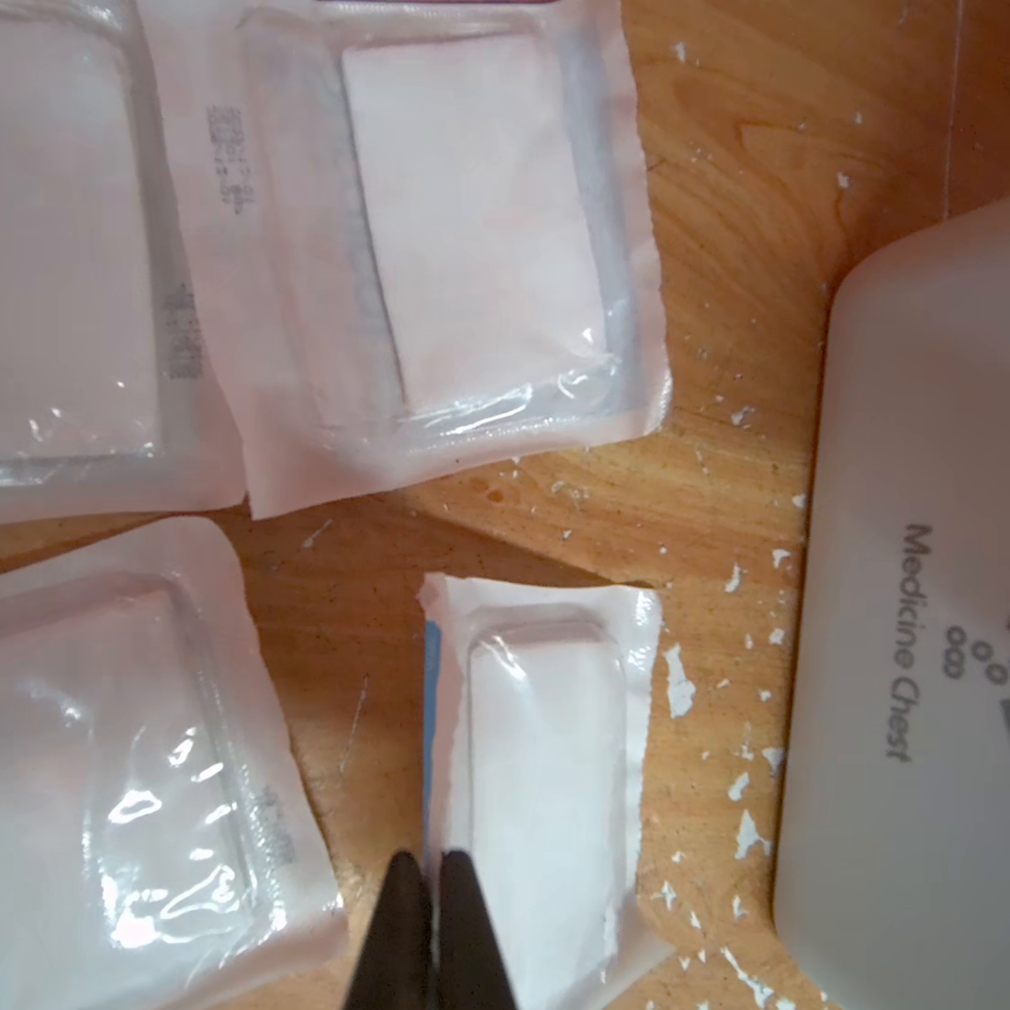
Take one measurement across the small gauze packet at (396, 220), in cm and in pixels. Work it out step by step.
Actual size ≈ 10.3 cm
Edges: (192, 260), (643, 172)
Size in pixels = √((643 - 192)² + (260 - 172)²) = 460 px
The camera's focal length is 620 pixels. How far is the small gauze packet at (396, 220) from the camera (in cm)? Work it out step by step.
Distance from the camera = focal length · actual size / size in pixels = 620 · 10.3 / 460 = 13.9 cm
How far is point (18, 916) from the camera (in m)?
0.119
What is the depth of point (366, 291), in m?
0.139
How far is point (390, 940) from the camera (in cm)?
7.4
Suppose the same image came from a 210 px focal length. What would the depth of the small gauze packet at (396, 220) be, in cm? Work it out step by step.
Distance from the camera = focal length · actual size / size in pixels = 210 · 10.3 / 460 = 4.7 cm
